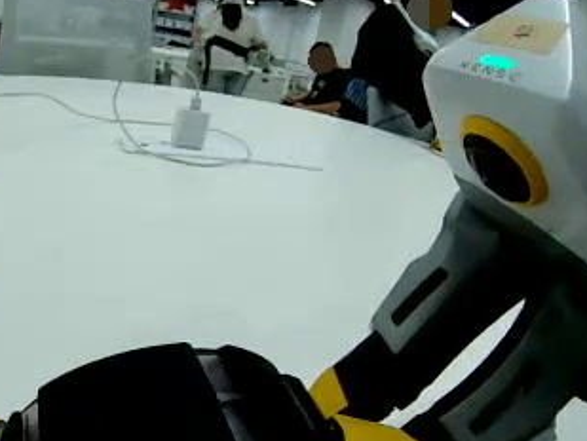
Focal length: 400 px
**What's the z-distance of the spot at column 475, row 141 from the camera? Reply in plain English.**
106 mm or so.

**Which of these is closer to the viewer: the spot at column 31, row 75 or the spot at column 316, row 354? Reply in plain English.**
Looks like the spot at column 316, row 354.

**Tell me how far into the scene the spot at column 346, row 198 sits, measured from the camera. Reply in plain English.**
That's 547 mm.

